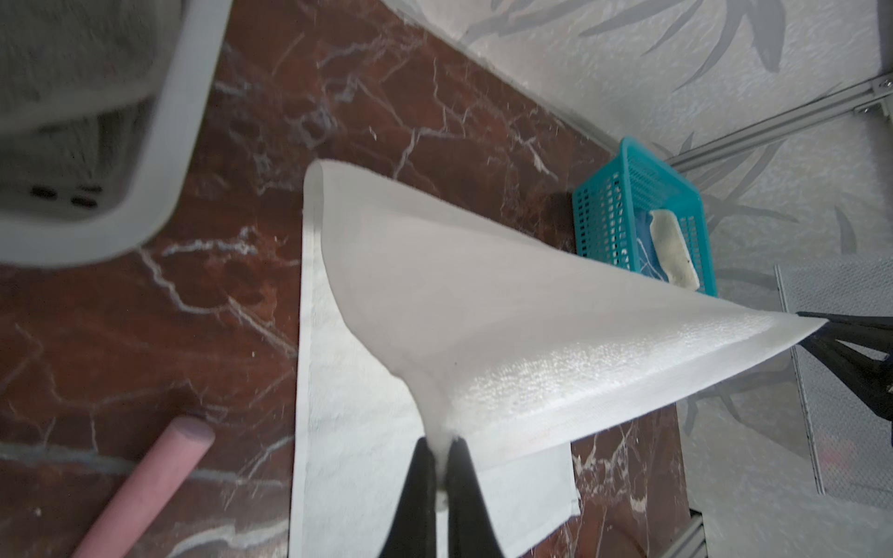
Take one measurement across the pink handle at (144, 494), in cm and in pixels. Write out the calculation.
Physical size ≈ 2.4 cm
Edges: (126, 480), (162, 508)
Size in the image = √((162 - 126)² + (508 - 480)²) = 46 px
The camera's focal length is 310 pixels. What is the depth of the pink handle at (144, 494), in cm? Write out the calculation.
Depth = focal length · physical size / size in the image = 310 · 2.4 / 46 = 16.2 cm
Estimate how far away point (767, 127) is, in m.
0.62
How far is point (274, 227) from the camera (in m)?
0.25
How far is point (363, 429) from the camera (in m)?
0.27
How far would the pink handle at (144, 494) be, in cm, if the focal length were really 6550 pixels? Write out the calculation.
Depth = focal length · physical size / size in the image = 6550 · 2.4 / 46 = 341.7 cm
